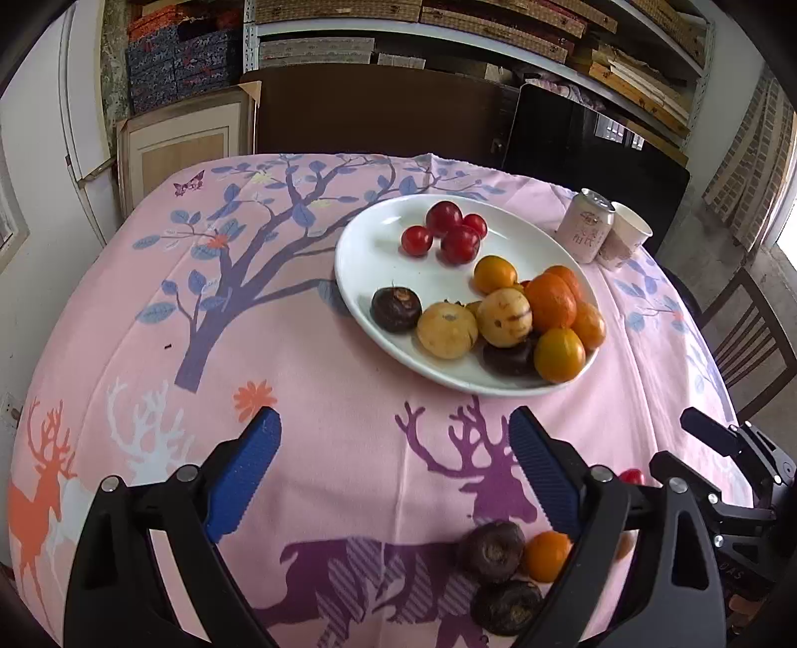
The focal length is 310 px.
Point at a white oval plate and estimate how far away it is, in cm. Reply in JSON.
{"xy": [372, 261], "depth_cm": 27.7}
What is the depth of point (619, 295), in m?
0.32
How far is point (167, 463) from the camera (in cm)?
15.2
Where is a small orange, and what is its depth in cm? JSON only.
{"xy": [546, 552], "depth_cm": 12.8}
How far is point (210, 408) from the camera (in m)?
0.18
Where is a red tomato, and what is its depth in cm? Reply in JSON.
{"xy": [416, 239], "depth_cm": 28.6}
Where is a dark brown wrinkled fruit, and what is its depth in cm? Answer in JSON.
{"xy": [491, 552], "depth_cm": 13.3}
